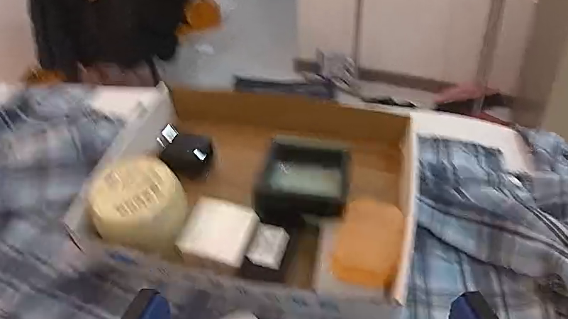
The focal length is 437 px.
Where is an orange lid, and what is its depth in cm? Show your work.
Location: (366, 241)
Edges: (334, 236), (402, 249)
Span in pixels = √((402 - 334)² + (249 - 236)²) = 69 px
True span ≈ 4.5 cm
Distance from the camera = focal length · true span / span in pixels = 437 · 4.5 / 69 = 28.5 cm
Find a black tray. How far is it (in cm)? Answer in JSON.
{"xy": [304, 178], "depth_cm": 32.9}
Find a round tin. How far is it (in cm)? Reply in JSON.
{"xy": [137, 199], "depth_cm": 28.9}
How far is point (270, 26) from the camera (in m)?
2.256
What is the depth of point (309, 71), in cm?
187.4
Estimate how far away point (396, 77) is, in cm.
175.6
